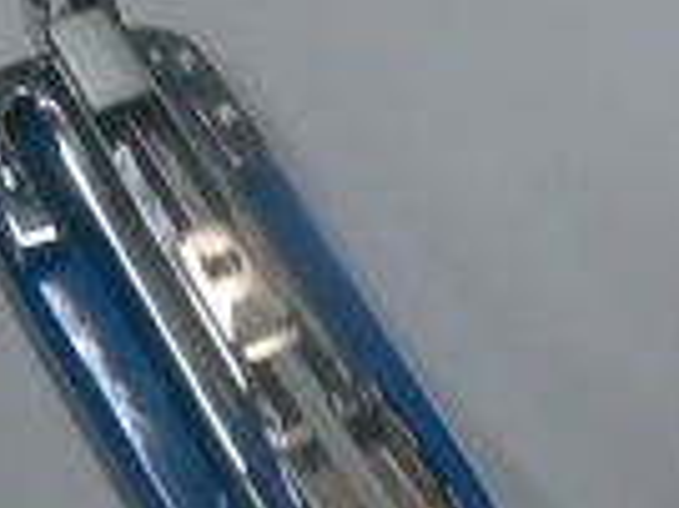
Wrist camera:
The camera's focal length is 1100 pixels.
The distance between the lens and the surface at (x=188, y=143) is 188mm.
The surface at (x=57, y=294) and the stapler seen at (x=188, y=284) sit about 32mm from each other.
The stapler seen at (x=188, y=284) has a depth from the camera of 173mm.
